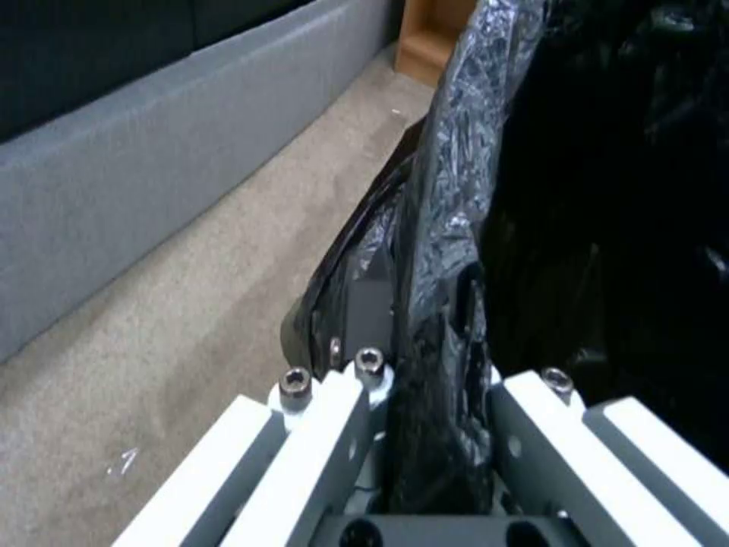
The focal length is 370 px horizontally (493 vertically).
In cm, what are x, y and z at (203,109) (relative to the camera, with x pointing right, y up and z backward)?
(-23.2, 17.5, -53.0)

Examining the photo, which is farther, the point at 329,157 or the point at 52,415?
the point at 329,157

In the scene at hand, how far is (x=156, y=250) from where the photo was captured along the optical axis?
54.6 centimetres

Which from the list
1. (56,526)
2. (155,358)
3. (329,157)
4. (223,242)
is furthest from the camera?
(329,157)

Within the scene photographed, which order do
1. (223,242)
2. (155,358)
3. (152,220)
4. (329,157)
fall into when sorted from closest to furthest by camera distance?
1. (155,358)
2. (152,220)
3. (223,242)
4. (329,157)

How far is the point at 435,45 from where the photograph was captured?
1.089 meters

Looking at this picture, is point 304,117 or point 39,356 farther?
point 304,117

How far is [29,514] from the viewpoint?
1.147 feet

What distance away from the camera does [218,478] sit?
0.219ft

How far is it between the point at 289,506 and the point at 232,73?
0.589 metres

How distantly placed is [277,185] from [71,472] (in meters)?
0.441

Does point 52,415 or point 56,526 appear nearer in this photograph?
point 56,526

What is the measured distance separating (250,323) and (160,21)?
30.3 cm

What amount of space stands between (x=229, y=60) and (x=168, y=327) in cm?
30.5

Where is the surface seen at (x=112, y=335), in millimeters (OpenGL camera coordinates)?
(-319, -59, -462)

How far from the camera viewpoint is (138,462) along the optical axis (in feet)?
1.288

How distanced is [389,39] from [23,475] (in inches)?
42.99

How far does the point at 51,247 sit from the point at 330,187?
43.5 cm

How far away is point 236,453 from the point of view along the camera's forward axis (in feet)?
0.236

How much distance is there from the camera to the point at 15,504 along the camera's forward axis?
352 mm

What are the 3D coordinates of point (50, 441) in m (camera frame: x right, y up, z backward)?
(-0.332, -0.133, -0.386)

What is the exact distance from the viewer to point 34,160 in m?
0.361

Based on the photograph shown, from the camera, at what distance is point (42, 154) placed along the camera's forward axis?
1.198ft
